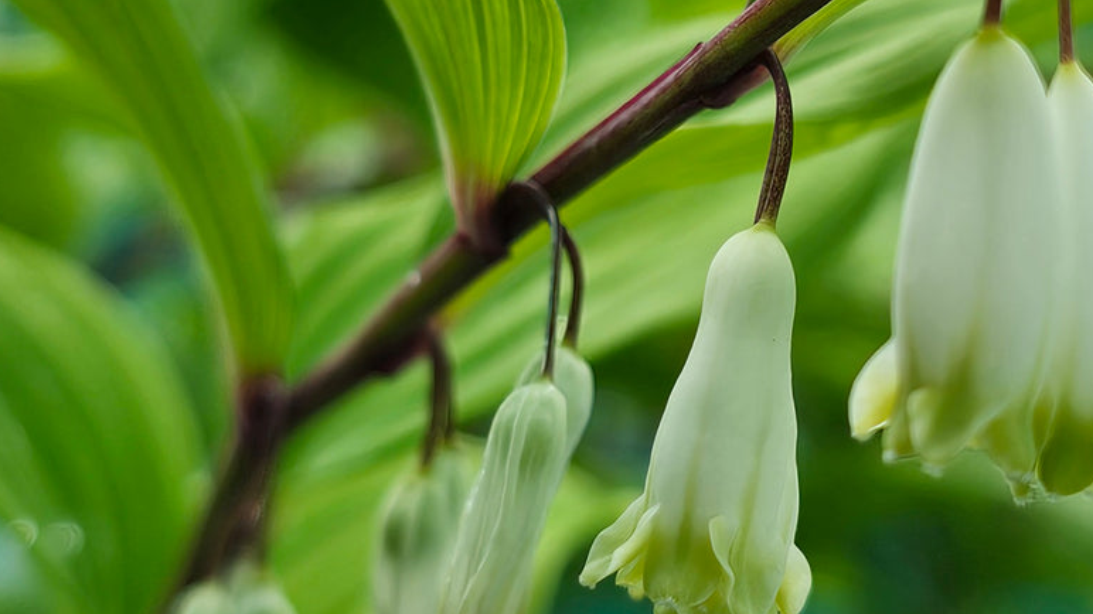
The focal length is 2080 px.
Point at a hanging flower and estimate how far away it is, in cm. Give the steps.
Pixel: (970, 270)
Edge pixels: (942, 468), (998, 29)
Apparent span = sqrt((998 - 942)^2 + (468 - 29)^2) = 443 px
Actual span ≈ 1.9 cm
Distance = focal length * actual span / apparent span = 2080 * 1.9 / 443 = 8.9 cm
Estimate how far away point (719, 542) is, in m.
0.094
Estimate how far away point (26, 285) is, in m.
0.158
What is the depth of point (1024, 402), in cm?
8.9
